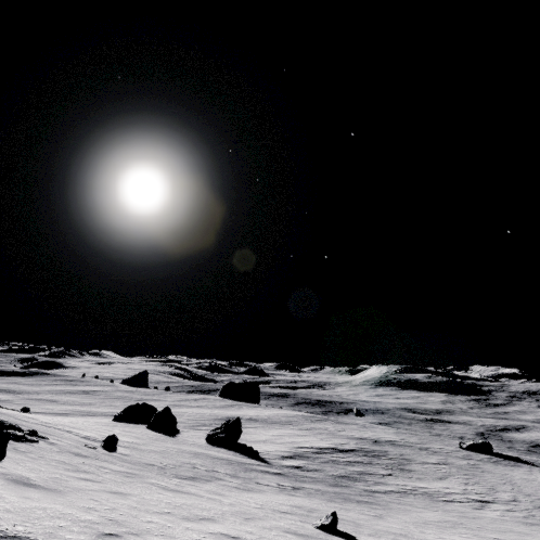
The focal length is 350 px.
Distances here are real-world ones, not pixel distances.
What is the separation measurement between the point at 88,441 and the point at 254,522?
36.1 feet

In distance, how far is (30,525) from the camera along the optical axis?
4674 mm

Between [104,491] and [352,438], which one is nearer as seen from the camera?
[104,491]

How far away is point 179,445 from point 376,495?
1262 cm

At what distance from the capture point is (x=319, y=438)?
34.7 metres

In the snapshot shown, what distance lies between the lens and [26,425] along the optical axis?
49.2ft

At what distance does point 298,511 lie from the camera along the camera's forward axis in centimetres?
1107

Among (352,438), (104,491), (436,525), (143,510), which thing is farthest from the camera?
(352,438)

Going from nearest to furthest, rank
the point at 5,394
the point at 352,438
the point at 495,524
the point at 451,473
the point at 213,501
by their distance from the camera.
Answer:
the point at 213,501
the point at 495,524
the point at 451,473
the point at 352,438
the point at 5,394

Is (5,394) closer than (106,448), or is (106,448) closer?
(106,448)

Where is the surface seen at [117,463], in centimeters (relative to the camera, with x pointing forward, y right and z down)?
(1204, -539, 695)

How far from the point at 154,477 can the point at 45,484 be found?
4.88m

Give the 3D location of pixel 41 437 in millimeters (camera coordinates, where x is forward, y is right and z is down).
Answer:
(12735, -8516, 6365)

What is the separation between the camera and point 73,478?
26.5 feet

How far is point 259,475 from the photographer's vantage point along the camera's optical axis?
16738 mm

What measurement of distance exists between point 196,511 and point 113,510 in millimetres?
2156

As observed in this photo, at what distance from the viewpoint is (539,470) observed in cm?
3025

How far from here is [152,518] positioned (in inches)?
251

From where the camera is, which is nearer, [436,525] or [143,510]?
[143,510]

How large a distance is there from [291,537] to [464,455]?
33.9m

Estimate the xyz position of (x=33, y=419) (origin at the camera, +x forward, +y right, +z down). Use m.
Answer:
(18.29, -12.68, 8.14)

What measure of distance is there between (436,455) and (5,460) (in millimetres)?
33877

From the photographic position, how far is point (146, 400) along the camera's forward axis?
249 ft
